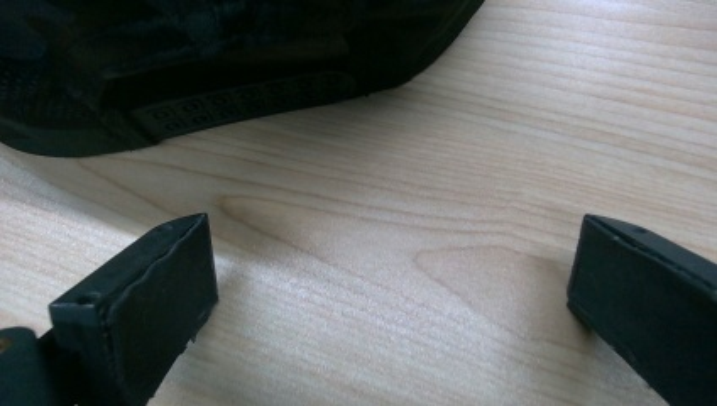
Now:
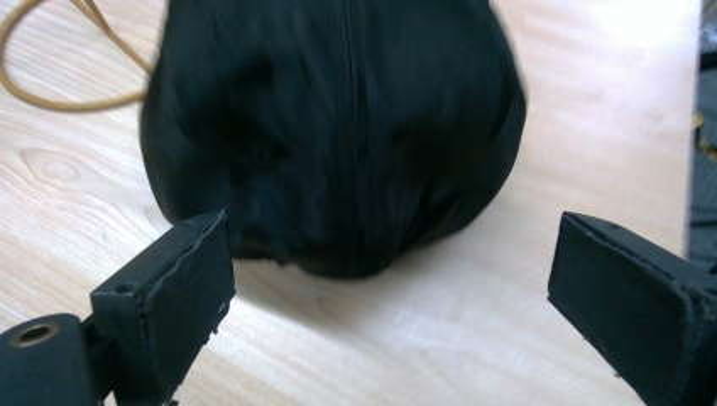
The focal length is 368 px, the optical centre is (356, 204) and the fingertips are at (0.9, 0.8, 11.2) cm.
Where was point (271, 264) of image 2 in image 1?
[130, 154]
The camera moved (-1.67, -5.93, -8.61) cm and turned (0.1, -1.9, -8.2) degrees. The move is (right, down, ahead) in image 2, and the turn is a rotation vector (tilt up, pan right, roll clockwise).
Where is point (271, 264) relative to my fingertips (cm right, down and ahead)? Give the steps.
Same point in image 1: (130, 154)
Lens distortion: small
Without the rotation = (130, 154) rotated by (-0.1, 1.9, 8.2) degrees = (156, 125)
Disparity in y = 125 - 264 = -139 px
Pixels from centre = 125 - 204 = -79 px
Depth = (focal length × move down - pixels from centre × move ahead) / disparity = (368 × (-5.93) - (-79) × (-8.61)) / (-139) = (-2182.24 - 680.19) / (-139) = -2862.43 / (-139) = 20.6 cm
Right of the camera = (x - centre x) × depth / focal length = (271 - 356) × 20.6 / 368 = -4.8 cm
Down from the camera = (y - centre y) × depth / focal length = (264 - 204) × 20.6 / 368 = 3.4 cm
From the fingertips = (right, down, depth) - fingertips = (-4.8, 3.4, 20.6) - (0.9, 0.8, 11.2) = (-5.7, 2.6, 9.4) cm
Between the fingers? no
